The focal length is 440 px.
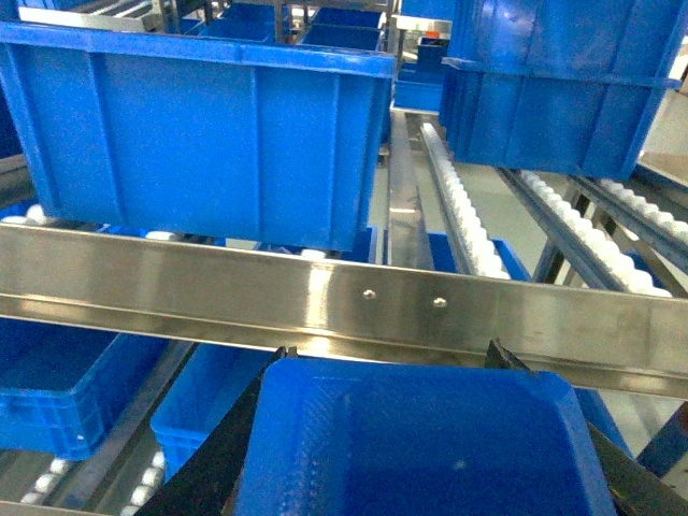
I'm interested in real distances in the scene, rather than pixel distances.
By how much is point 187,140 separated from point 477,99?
54.7 centimetres

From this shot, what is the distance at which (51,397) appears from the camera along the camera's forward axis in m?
0.689

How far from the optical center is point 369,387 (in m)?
0.066

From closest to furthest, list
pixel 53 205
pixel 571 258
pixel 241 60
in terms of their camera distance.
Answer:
pixel 241 60 → pixel 53 205 → pixel 571 258

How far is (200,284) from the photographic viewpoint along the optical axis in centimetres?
35.8

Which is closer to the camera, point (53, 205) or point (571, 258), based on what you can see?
point (53, 205)

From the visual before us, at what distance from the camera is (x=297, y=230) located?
395 millimetres

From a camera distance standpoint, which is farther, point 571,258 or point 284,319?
point 571,258

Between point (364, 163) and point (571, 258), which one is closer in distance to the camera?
point (364, 163)

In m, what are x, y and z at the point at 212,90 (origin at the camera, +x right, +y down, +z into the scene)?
(-0.112, -0.140, 0.340)

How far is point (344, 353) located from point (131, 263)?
0.627 ft

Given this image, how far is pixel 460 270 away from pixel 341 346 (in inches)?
6.26

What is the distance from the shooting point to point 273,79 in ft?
1.085

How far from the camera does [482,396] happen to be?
6.6 cm

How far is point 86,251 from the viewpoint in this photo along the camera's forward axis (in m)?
0.354

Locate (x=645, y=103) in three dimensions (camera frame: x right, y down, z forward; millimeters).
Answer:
(475, -269, 707)

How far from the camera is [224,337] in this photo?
0.384 m

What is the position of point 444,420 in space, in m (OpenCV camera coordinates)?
(0.013, 0.022, 0.063)

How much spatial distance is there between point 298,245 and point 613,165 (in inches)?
25.28

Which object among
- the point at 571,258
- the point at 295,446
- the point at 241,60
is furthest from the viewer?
the point at 571,258

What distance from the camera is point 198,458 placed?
68mm

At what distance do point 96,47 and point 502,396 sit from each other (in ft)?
1.266

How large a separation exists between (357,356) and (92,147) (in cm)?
29.3
